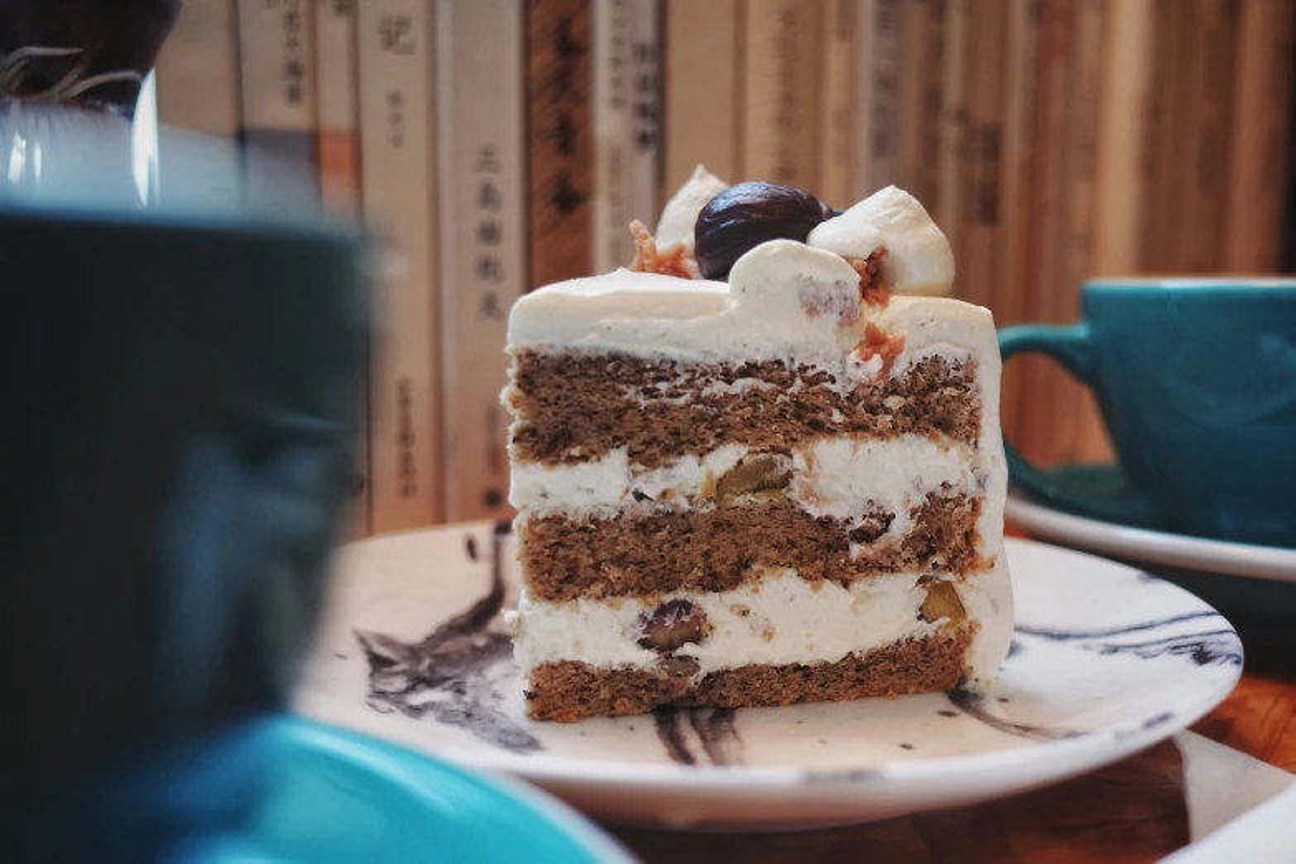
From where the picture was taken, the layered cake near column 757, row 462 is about 273 millimetres away.
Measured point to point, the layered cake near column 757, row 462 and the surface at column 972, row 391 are 41 millimetres apart.
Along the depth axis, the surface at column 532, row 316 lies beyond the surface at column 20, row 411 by 113 millimetres.
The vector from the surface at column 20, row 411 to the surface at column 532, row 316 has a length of 121 millimetres.
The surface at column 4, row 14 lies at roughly 251 millimetres from the camera.
